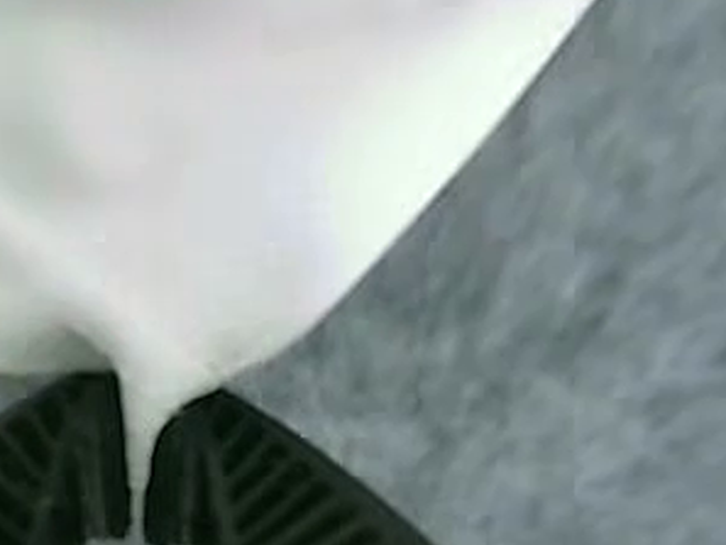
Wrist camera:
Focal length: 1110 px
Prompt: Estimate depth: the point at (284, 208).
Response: About 13 cm.

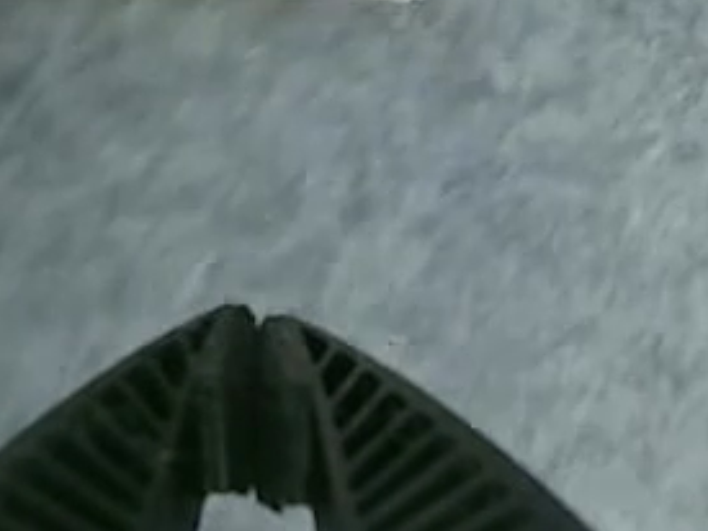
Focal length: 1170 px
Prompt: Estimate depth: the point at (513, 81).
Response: About 22 cm.

